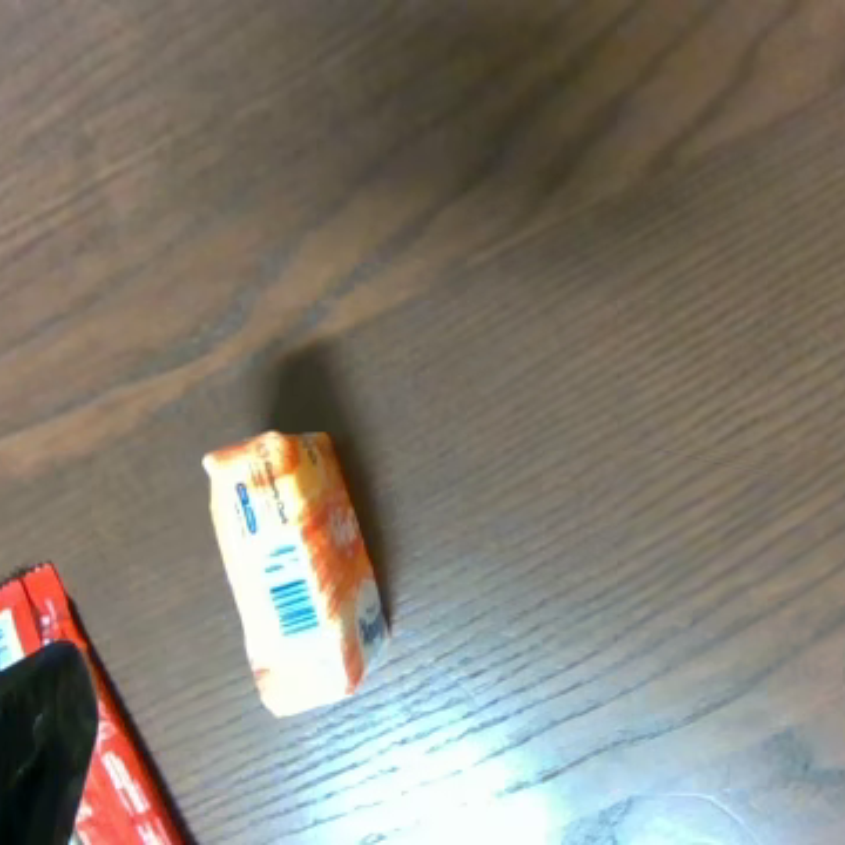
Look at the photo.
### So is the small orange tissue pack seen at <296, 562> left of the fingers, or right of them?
Left

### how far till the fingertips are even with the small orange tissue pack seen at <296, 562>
9.7 cm

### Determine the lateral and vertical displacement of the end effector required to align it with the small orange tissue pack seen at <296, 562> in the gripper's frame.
Left by 4.4 cm, down by 4.8 cm

